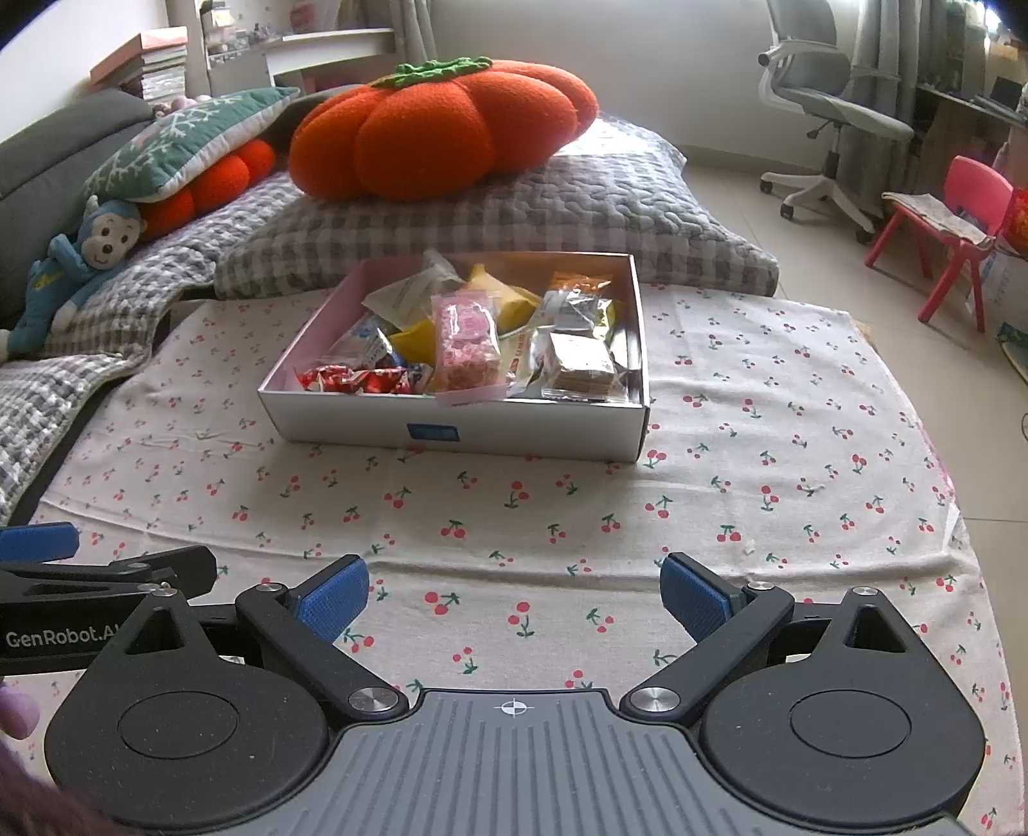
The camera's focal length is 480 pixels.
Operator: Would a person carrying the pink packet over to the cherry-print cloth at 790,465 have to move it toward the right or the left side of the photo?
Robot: right
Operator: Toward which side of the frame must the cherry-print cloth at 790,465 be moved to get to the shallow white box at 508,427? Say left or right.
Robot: left
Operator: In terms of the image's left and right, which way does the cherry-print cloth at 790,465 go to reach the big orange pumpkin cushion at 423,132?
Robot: left
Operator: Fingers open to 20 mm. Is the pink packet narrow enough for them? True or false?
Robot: False.
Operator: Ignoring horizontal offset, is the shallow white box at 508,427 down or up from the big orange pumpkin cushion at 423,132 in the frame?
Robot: down
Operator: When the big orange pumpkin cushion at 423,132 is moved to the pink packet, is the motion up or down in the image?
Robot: down
